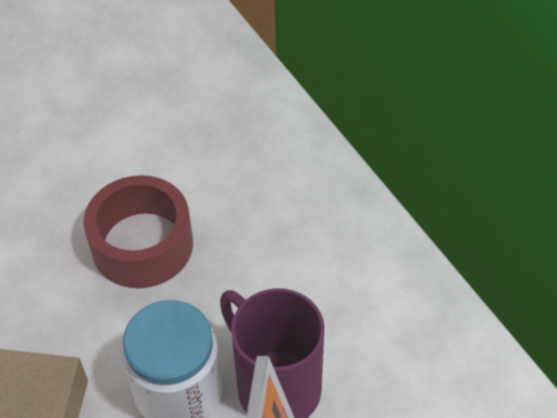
What's the distance to the mug at <279, 338> from the camera position? (Unit: cm) Return JSON.
=> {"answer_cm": 88.6}
Give the depth of the spot at <278, 344> relative to the camera. (Unit: cm) Return JSON.
=> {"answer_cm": 89.5}
Find the distance between the jar at <172, 361> and the camera. (Unit: cm) Return JSON.
=> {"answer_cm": 79.7}
Tell me if the spot at <190, 158> is beyond 50 cm from the camera. Return JSON.
=> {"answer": true}
Not the pixel distance, the real one: how far is the mug at <279, 338> from the jar at <172, 361>? (Unit: cm) Return JSON.
=> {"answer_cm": 12.4}
Find which of the spot at <413, 111> and the spot at <9, 391> lies farther from the camera. Return JSON.
=> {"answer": "spot at <413, 111>"}
